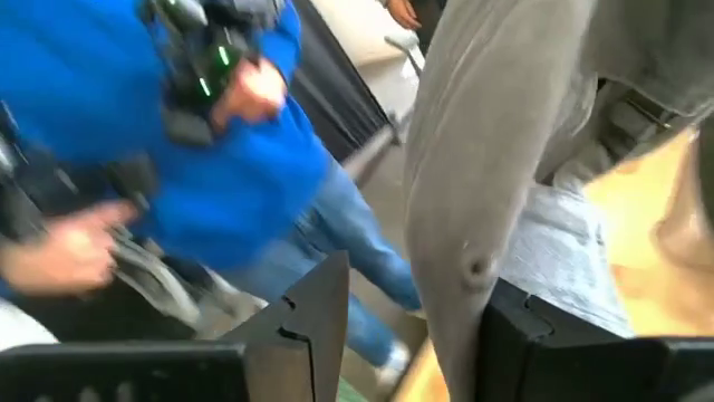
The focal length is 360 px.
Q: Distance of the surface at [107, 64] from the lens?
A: It's roughly 55.3cm from the lens.
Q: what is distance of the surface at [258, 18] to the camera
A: The surface at [258, 18] sits about 50.1cm away.
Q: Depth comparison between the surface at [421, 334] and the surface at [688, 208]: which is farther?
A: The surface at [421, 334], by depth.
